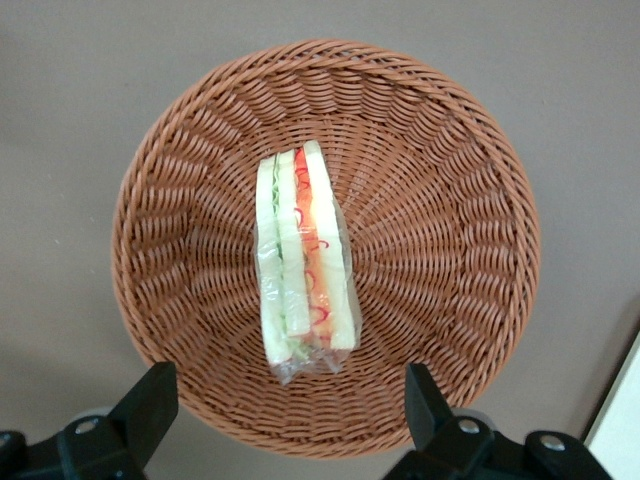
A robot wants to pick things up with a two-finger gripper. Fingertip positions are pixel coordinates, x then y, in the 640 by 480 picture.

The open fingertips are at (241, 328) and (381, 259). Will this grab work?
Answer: Yes

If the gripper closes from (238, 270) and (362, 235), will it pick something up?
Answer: Yes

